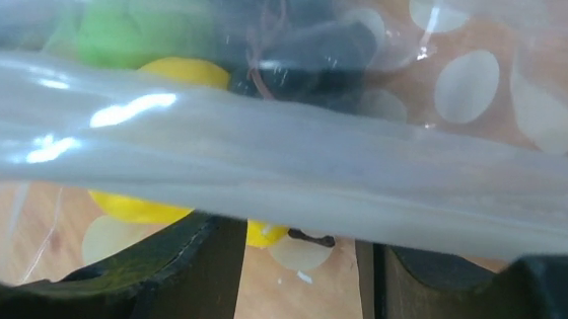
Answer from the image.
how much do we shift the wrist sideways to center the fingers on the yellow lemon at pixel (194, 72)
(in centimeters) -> left: 4.4 centimetres
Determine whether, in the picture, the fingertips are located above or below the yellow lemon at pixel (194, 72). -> below
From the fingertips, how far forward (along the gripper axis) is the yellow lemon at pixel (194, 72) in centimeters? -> 5.3 centimetres
